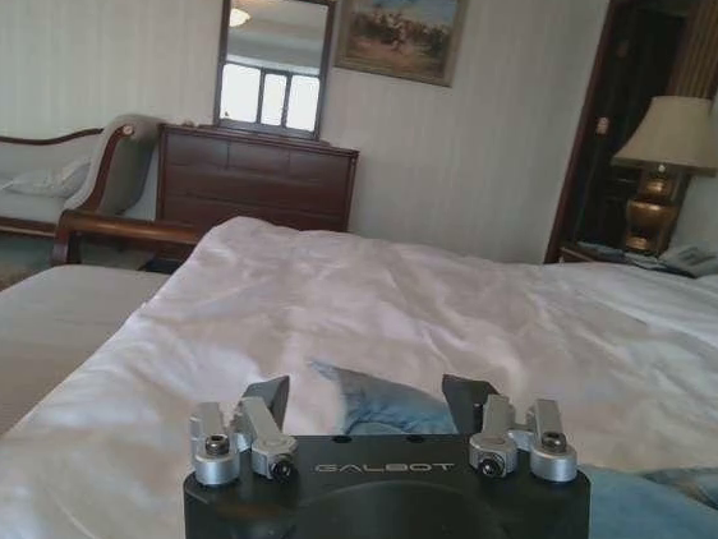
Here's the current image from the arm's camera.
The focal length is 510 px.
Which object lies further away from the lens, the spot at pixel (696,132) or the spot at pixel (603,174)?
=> the spot at pixel (603,174)
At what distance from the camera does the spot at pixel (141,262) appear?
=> 2.96 m
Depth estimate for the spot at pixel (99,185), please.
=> 2.62 m
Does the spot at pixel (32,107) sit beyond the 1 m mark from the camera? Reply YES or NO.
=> YES
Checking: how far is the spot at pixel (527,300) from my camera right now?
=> 1.21 m
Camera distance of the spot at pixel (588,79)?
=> 3.54 m
